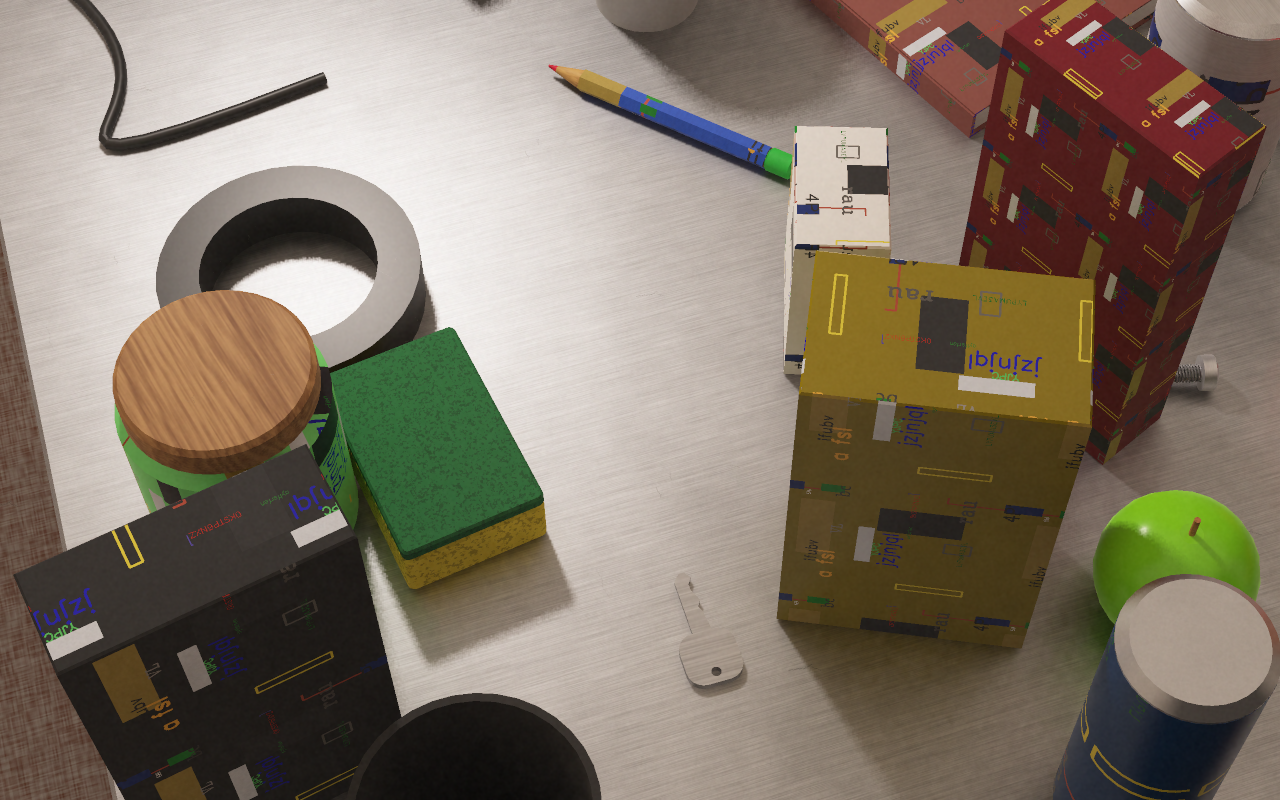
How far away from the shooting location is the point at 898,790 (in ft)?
2.55

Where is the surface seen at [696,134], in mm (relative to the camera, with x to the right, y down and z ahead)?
(26, -121, 945)

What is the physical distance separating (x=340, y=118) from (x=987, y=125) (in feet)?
1.07

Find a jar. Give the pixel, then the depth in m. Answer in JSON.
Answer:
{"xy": [225, 397], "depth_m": 0.748}

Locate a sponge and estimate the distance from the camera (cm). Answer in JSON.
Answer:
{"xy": [436, 458], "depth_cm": 82.2}

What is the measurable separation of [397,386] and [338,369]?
0.107 ft

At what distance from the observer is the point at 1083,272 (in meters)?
0.79

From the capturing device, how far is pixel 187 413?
29.32 inches

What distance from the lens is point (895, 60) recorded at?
38.06 inches

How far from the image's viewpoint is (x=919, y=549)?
0.76 m

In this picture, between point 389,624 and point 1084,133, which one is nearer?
point 1084,133

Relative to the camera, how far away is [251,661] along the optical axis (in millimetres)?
669

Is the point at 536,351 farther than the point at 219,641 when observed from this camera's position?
Yes

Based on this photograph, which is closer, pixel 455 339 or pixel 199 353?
pixel 199 353

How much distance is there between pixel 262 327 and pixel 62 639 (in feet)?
0.58

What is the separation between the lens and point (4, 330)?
1.90m

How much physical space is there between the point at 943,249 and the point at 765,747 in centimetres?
25.2

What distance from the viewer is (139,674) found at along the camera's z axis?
2.102 ft

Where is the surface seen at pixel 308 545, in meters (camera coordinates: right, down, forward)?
(-0.102, 0.045, 0.641)
